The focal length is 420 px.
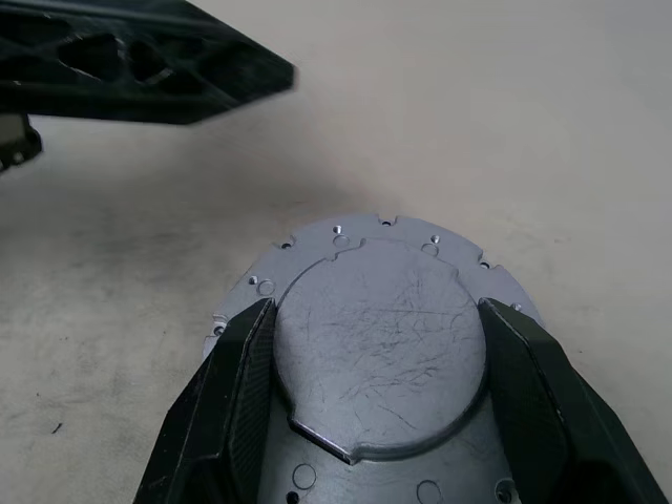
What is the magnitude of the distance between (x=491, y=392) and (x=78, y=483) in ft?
0.342

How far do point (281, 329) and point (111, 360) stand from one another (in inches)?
2.44

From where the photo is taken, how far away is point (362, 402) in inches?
3.43

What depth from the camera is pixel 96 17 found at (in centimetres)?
7.7

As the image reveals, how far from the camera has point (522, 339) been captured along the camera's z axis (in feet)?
0.270

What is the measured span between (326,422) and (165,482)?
35 mm

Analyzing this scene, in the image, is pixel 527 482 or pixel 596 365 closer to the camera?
pixel 527 482

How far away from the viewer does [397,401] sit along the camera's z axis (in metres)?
0.087

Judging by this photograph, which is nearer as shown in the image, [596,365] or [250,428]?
[250,428]

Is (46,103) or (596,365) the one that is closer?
(46,103)

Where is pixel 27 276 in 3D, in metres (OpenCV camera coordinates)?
(-0.105, 0.009, 0.142)

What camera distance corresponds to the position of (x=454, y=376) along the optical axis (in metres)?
0.091

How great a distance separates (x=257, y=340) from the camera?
0.281ft

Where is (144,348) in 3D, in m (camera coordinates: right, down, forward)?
(-0.057, 0.029, 0.126)

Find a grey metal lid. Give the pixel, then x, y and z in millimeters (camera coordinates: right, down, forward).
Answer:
[380,342], at (11, 21, 95)

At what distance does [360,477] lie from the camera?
3.17 inches

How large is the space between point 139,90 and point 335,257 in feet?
0.196

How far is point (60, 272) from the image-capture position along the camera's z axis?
0.469 ft
